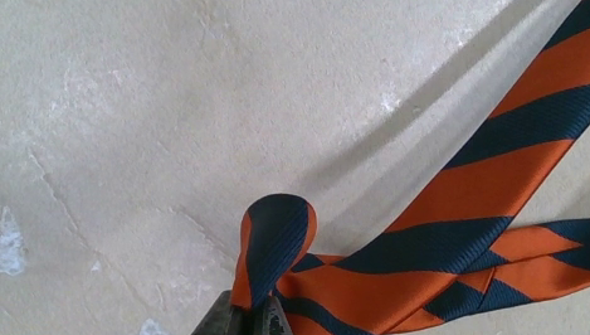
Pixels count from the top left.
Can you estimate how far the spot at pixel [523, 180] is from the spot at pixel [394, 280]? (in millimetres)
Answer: It comes to 63 mm.
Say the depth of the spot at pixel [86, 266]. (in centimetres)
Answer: I'd say 21.9 cm.
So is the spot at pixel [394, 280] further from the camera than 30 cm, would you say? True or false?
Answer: False
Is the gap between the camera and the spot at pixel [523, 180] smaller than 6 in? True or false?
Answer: False
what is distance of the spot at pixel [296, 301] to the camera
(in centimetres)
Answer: Around 20.9 cm.
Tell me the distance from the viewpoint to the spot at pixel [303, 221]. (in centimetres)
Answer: Somewhere near 14.4 cm.
